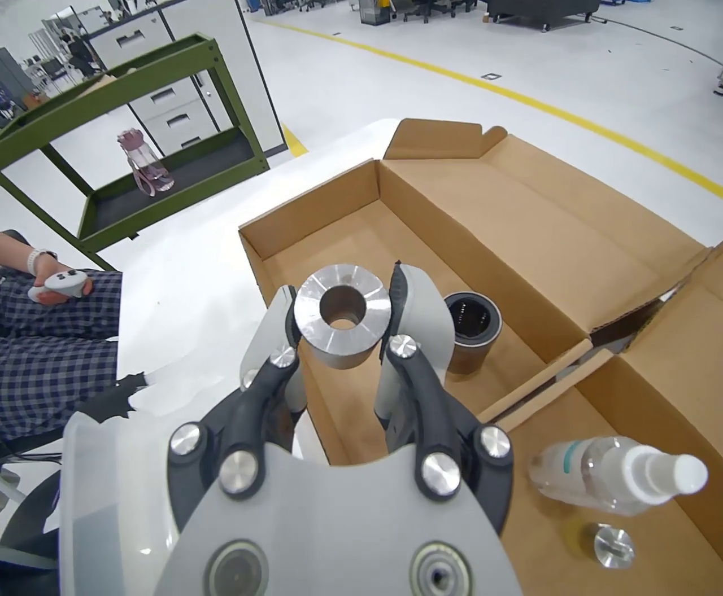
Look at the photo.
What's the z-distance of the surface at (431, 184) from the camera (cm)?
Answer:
Roughly 32.8 cm
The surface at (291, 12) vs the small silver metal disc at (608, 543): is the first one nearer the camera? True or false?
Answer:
False
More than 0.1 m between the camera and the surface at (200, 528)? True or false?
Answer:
False
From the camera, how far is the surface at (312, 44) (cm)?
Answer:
Roughly 329.9 cm
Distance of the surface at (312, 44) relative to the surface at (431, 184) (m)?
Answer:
Roughly 4.230 m
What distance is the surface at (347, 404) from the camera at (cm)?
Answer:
Roughly 26.3 cm
